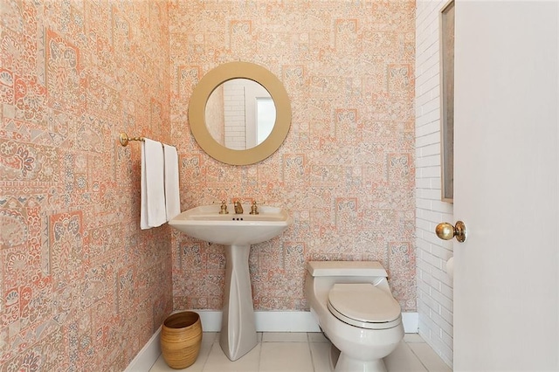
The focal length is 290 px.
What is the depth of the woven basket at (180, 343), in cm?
158.9
